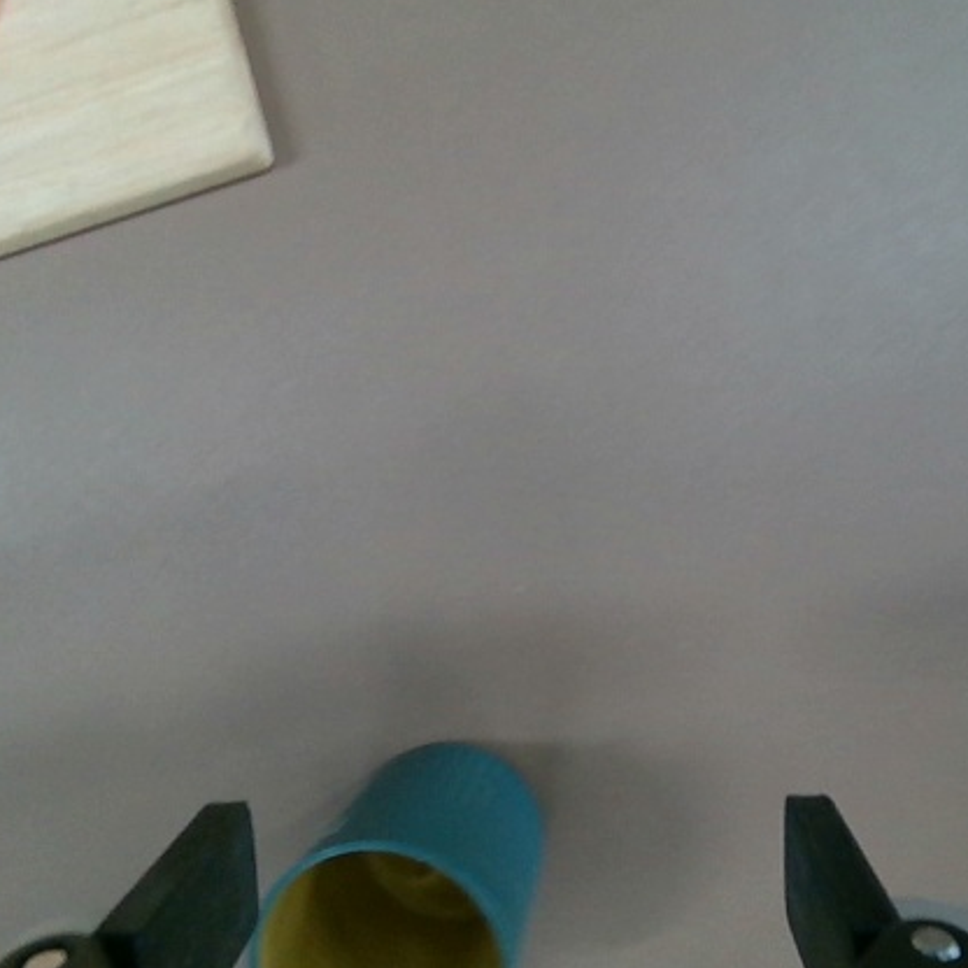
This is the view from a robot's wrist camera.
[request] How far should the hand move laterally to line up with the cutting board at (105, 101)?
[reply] left by 6.6 in
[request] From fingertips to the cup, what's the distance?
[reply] 7.8 in
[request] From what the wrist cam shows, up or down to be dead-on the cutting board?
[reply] up
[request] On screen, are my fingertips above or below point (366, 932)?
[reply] above
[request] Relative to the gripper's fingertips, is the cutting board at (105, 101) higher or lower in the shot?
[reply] higher
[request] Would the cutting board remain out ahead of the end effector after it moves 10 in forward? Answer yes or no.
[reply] no
